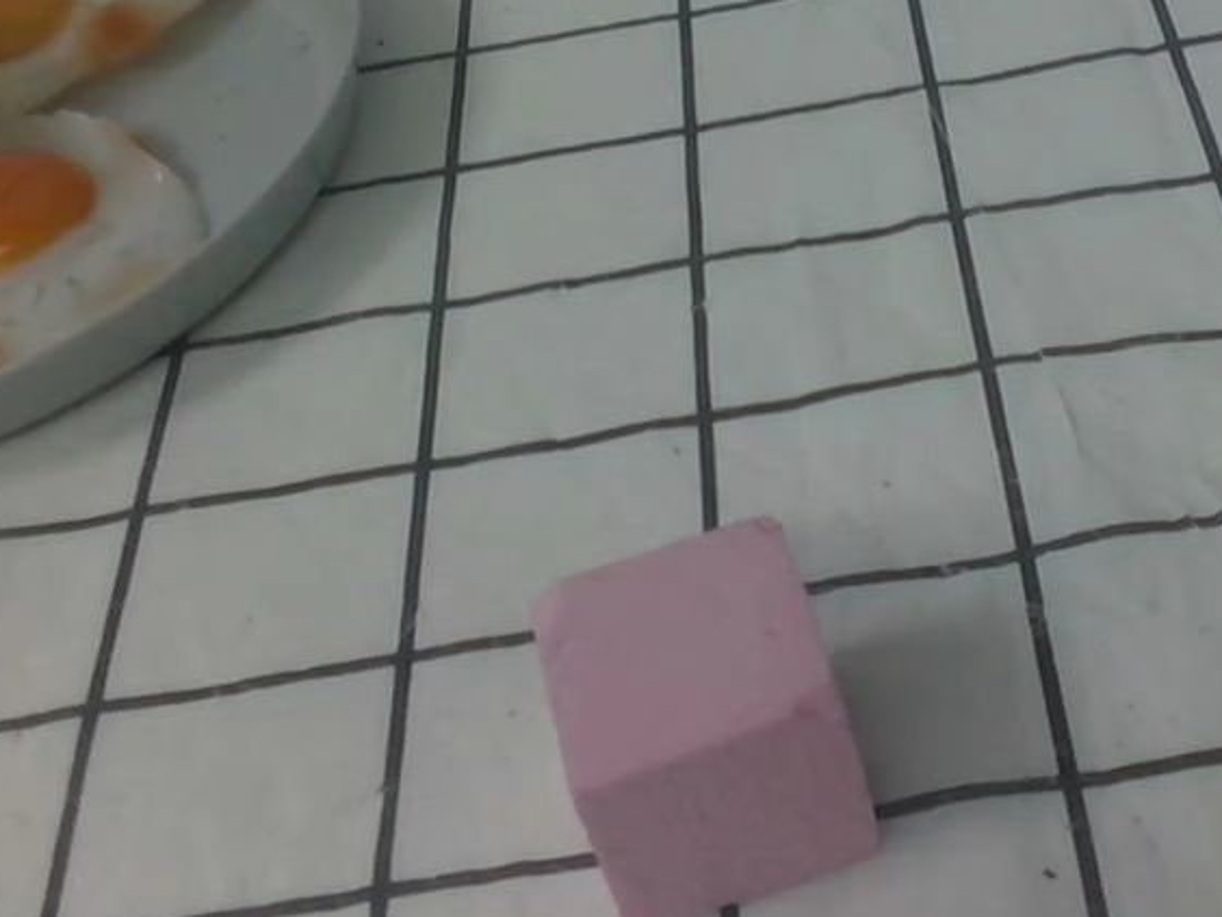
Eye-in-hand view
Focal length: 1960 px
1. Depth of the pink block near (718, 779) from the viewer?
It's 24.3 cm away.
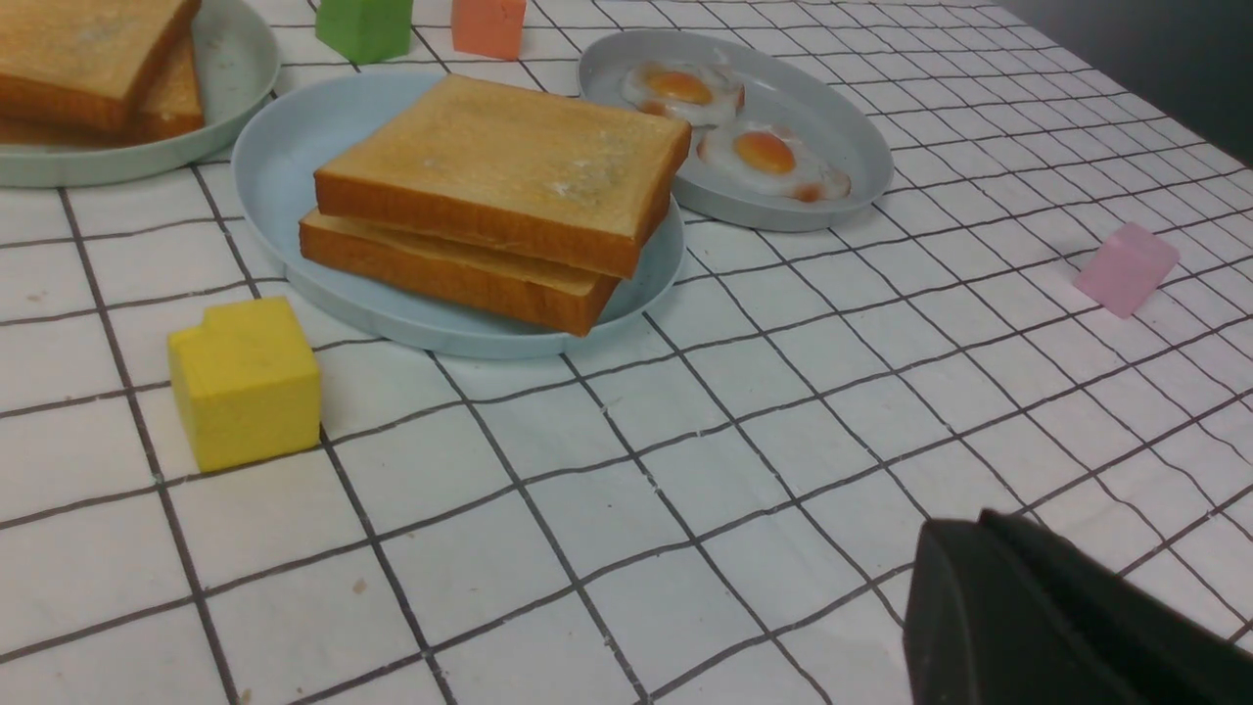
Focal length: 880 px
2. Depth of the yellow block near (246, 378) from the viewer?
It's 25.3 cm away.
